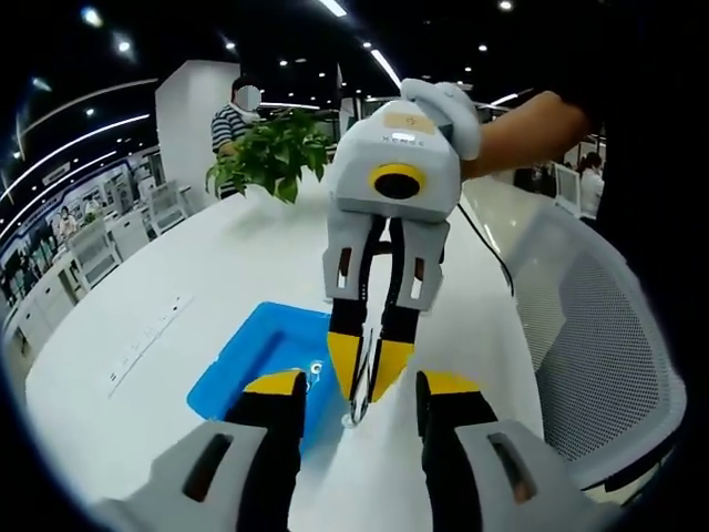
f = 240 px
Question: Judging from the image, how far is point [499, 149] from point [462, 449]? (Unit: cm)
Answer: 24.8 centimeters.

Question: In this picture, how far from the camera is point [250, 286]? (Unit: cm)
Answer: 40.0 centimeters.

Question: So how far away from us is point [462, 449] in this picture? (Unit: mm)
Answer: 47 millimeters.

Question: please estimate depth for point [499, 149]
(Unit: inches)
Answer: 7.3 inches.

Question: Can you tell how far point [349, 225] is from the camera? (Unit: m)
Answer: 0.154 meters.

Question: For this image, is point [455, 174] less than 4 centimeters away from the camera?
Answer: Nope.

